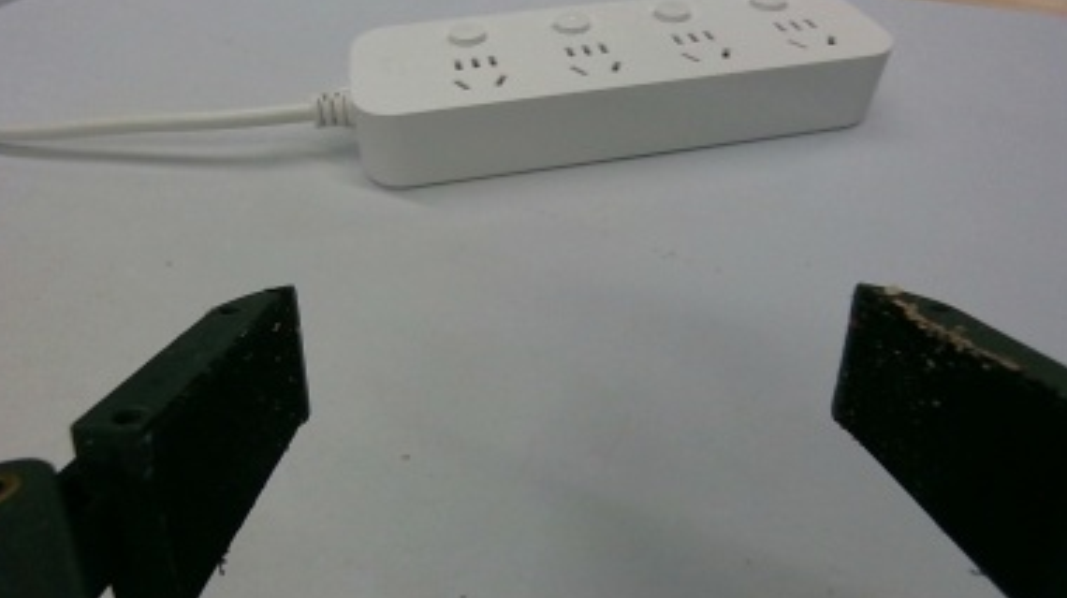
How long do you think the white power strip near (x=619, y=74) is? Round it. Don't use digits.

Twenty-one centimetres

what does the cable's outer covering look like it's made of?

It looks like white plastic or rubbery insulation.

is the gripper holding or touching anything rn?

No, the jaws are open with nothing between them.

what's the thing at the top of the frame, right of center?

It's a white power strip with four outlets and a button by each one.

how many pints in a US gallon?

There are 8 US pints in a US gallon.

